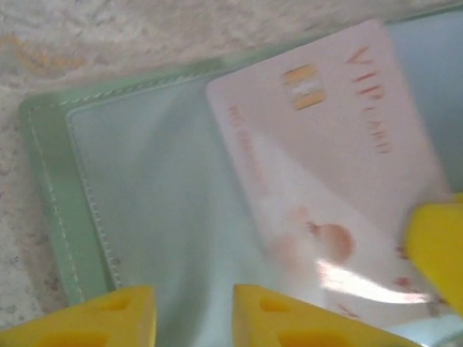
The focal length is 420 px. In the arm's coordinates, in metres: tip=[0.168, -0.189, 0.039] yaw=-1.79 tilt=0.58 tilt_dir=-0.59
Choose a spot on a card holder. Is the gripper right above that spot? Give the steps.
Card holder: pixel (143, 199)
Where the gripper would land: (171, 281)
Error right in the picture: about -0.008 m
Error up in the picture: about 0.023 m
Picture right, in the arm's axes = (cos(yaw), sin(yaw)) = (cos(-1.79), sin(-1.79)) = (-0.217, -0.976)
Picture up, in the arm's axes = (-sin(yaw), cos(yaw)) = (0.976, -0.217)
Move = error right * picture right + error up * picture up = -0.008 * (-0.217, -0.976) + 0.023 * (0.976, -0.217) = (0.024, 0.003) m
Goal = tip + move = (0.168, -0.189) + (0.024, 0.003) = (0.192, -0.186) m
Length of the move = sqrt(0.024^2 + 0.003^2) = 0.024 m
Lined up (within 0.02 m)? 0.024 >= 0.02, so no
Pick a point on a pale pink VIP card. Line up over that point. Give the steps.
Pale pink VIP card: pixel (326, 138)
Where the gripper would land: (171, 281)
Error right in the picture: about 0.047 m
Error up in the picture: about 0.041 m
Picture right, in the arm's axes = (cos(yaw), sin(yaw)) = (cos(-1.79), sin(-1.79)) = (-0.217, -0.976)
Picture up, in the arm's axes = (-sin(yaw), cos(yaw)) = (0.976, -0.217)
Move = error right * picture right + error up * picture up = 0.047 * (-0.217, -0.976) + 0.041 * (0.976, -0.217) = (0.030, -0.055) m
Goal = tip + move = (0.168, -0.189) + (0.030, -0.055) = (0.198, -0.244) m
Length of the move = sqrt(0.030^2 + (-0.055)^2) = 0.063 m
Lined up already (within 0.02 m)? 0.063 >= 0.02, so no
